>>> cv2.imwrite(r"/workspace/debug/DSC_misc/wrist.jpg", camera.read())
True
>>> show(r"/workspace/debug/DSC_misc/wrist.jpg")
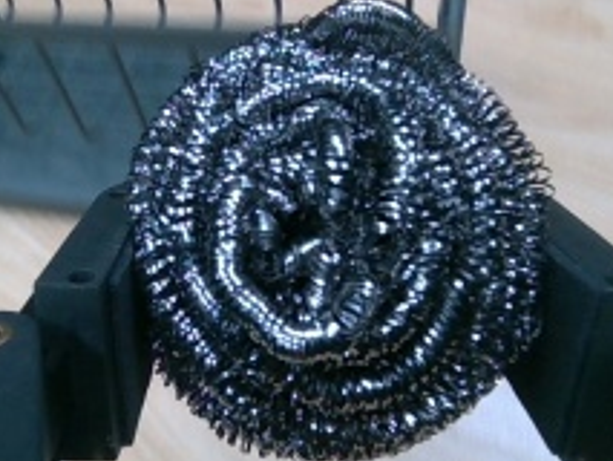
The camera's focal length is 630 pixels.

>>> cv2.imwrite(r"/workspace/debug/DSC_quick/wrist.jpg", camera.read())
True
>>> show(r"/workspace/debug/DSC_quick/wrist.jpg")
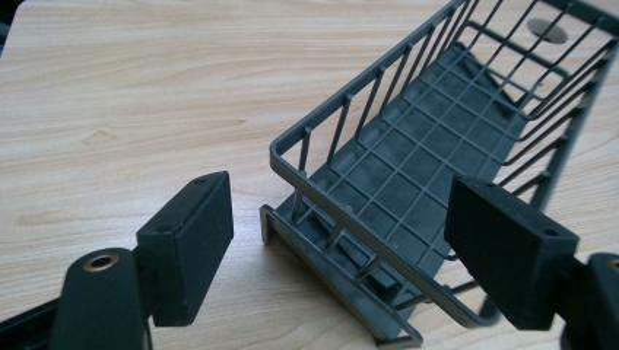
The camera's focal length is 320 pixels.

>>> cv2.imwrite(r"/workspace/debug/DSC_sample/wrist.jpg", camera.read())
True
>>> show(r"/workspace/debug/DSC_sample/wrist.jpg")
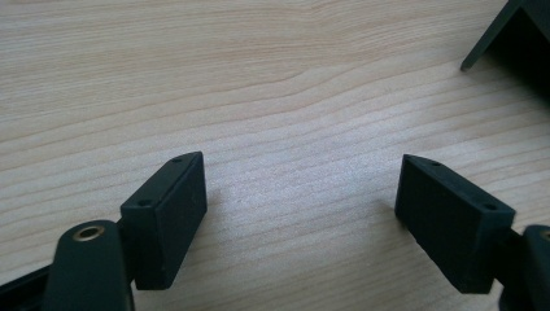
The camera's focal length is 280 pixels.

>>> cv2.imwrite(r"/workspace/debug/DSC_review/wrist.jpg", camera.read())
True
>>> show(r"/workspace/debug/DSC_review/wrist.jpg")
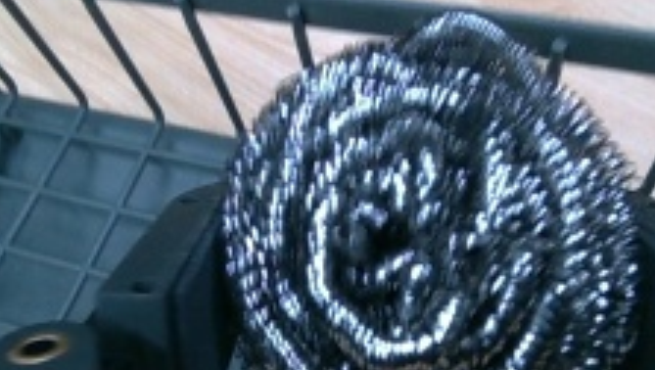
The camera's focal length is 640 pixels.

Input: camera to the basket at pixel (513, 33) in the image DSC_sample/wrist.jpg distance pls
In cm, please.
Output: The z-distance from the camera to the basket at pixel (513, 33) in the image DSC_sample/wrist.jpg is 15.5 cm.
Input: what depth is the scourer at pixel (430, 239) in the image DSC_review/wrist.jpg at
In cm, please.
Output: In camera coordinates, the scourer at pixel (430, 239) in the image DSC_review/wrist.jpg has a depth of 7.2 cm.
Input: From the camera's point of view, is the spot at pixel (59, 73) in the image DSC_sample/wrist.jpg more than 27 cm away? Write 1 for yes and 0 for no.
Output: 0
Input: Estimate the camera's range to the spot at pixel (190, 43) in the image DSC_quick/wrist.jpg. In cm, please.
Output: Along the camera's viewing axis, the spot at pixel (190, 43) in the image DSC_quick/wrist.jpg is 29.1 cm out.
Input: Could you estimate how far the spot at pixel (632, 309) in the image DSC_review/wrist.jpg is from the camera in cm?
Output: In camera coordinates, the spot at pixel (632, 309) in the image DSC_review/wrist.jpg has a depth of 7.7 cm.
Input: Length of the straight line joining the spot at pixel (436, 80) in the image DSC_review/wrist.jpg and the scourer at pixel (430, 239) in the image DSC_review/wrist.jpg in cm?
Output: The estimated distance from the scourer at pixel (430, 239) in the image DSC_review/wrist.jpg to the spot at pixel (436, 80) in the image DSC_review/wrist.jpg is 1.9 cm.
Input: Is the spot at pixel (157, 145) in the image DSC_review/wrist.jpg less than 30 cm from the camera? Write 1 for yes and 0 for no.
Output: 1
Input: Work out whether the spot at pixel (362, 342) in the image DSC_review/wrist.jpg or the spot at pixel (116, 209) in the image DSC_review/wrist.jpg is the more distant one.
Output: Checking the spot at pixel (362, 342) in the image DSC_review/wrist.jpg against the spot at pixel (116, 209) in the image DSC_review/wrist.jpg, the farther from the camera turns out to be the spot at pixel (116, 209) in the image DSC_review/wrist.jpg.
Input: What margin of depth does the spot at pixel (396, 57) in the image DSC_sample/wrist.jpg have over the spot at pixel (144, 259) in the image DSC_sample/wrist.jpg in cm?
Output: How much farther the spot at pixel (396, 57) in the image DSC_sample/wrist.jpg is than the spot at pixel (144, 259) in the image DSC_sample/wrist.jpg from the camera: 8.2 cm.
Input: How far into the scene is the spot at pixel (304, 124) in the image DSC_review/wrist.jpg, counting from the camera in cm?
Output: The camera depth at the spot at pixel (304, 124) in the image DSC_review/wrist.jpg is 7.9 cm.
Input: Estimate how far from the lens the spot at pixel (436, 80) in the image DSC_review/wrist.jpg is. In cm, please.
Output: The camera sees the spot at pixel (436, 80) in the image DSC_review/wrist.jpg at a depth of 7.7 cm.
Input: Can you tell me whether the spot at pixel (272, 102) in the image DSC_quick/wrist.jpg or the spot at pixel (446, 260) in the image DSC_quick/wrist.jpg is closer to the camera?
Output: Measured from the camera, the closer of the spot at pixel (272, 102) in the image DSC_quick/wrist.jpg and the spot at pixel (446, 260) in the image DSC_quick/wrist.jpg is the spot at pixel (446, 260) in the image DSC_quick/wrist.jpg.
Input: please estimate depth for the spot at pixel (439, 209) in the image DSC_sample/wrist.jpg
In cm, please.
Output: As far as I can tell, the spot at pixel (439, 209) in the image DSC_sample/wrist.jpg is 7.3 cm from the camera.
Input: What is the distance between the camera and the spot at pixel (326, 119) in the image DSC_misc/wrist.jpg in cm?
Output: The spot at pixel (326, 119) in the image DSC_misc/wrist.jpg sits 7.7 cm from the camera.
